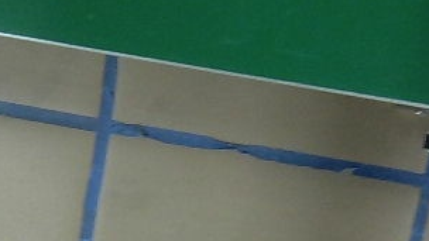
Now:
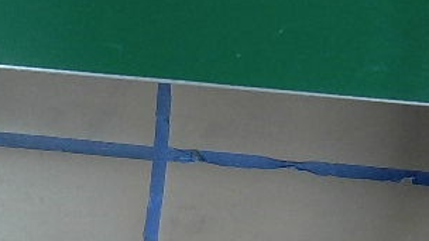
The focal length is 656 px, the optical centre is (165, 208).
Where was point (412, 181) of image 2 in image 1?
[354, 172]
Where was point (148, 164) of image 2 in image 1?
[92, 135]
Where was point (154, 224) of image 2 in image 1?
[94, 196]
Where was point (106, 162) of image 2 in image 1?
[49, 130]
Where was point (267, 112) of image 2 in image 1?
[214, 91]
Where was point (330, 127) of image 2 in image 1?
[277, 112]
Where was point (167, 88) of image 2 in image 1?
[114, 60]
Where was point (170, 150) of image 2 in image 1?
[114, 122]
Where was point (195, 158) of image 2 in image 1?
[139, 133]
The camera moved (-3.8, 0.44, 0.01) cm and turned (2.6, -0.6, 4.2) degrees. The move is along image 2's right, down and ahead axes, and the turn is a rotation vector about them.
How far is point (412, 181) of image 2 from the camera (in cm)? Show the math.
Same point in image 1: (354, 172)
Lens distortion: small
With the camera's turn undone = (354, 172) rotated by (-2.6, 0.6, -4.2) degrees = (359, 188)
Shift in x = 359 − 412 = -53 px
Pixels from centre = 359 − 165 = 194 px
Depth = (focal length × move right − pixels from centre × move ahead) / shift = (656 × (-3.8) − 194 × 0.01) / (-53) = (-2492.8 − 1.94) / (-53) = -2494.74 / (-53) = 47.1 cm
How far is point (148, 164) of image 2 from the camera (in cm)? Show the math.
Same point in image 1: (92, 135)
Lens distortion: small
With the camera's turn undone = (92, 135) rotated by (-2.6, 0.6, -4.2) degrees = (95, 170)
Shift in x = 95 − 148 = -53 px
Pixels from centre = 95 − 165 = -70 px
Depth = (focal length × move right − pixels from centre × move ahead) / shift = (656 × (-3.8) − (-70) × 0.01) / (-53) = (-2492.8 − (-0.7)) / (-53) = -2492.1 / (-53) = 47.0 cm
